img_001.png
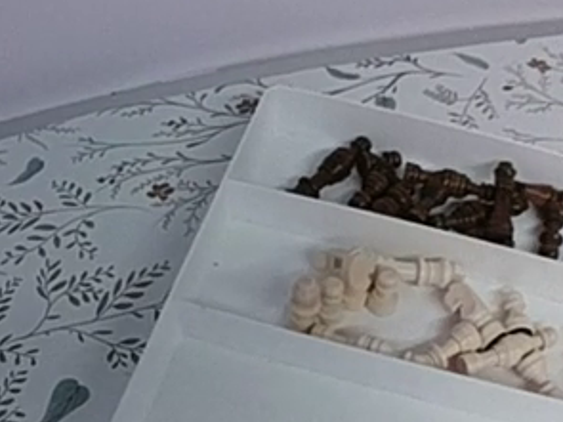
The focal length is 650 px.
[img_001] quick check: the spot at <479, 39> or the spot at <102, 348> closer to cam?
Should be the spot at <102, 348>.
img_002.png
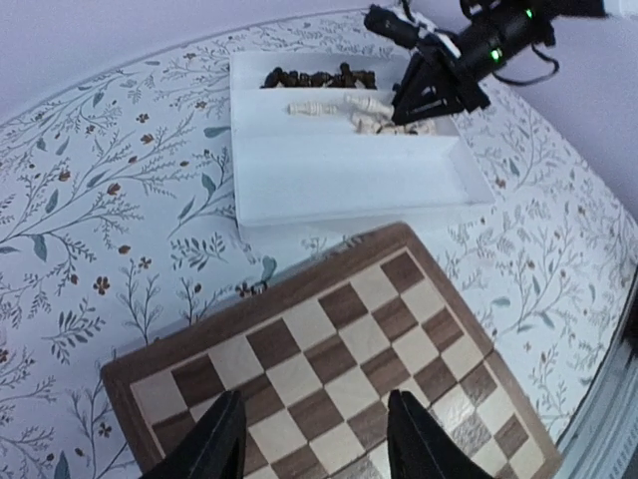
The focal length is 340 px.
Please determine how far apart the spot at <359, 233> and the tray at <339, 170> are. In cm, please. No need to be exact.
Just about 8 cm.
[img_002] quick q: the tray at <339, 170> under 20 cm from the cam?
Nope
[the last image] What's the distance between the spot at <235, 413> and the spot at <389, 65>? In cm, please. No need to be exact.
Around 49 cm, point to point.
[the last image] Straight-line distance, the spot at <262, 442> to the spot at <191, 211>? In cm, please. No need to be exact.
That's roughly 21 cm.
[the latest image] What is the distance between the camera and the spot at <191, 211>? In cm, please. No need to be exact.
The camera is 31 cm from the spot at <191, 211>.
